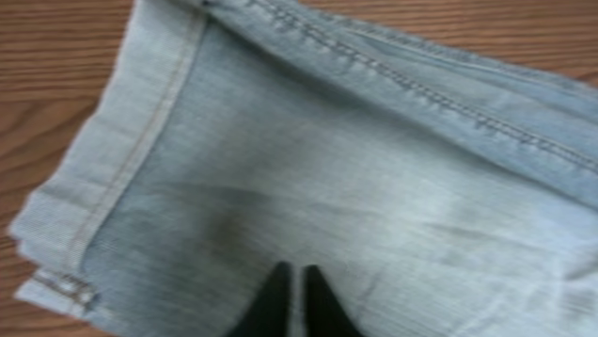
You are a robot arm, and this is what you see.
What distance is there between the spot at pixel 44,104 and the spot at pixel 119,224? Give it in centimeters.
approximately 8.0 centimeters
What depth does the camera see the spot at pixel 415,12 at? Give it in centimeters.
approximately 18.9 centimeters
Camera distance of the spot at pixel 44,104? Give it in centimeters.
approximately 17.1 centimeters
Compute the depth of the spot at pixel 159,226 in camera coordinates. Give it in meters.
approximately 0.172 meters
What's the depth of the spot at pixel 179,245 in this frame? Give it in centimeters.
approximately 17.3 centimeters
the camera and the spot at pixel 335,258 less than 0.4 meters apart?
yep
